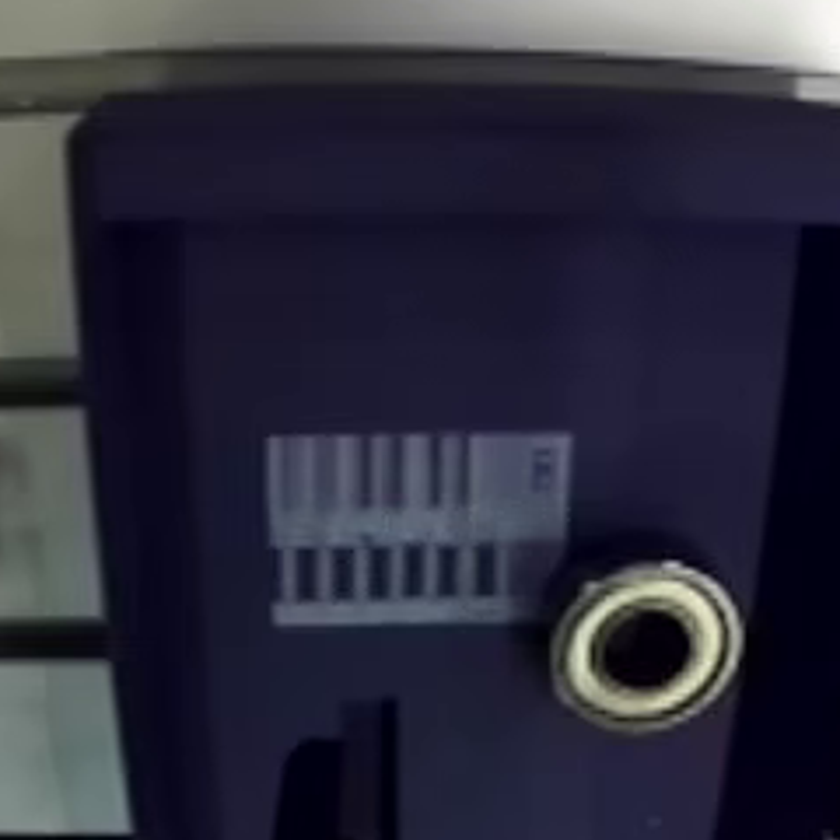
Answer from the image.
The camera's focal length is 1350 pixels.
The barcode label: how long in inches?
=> 2.0
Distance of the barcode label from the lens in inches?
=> 8.9
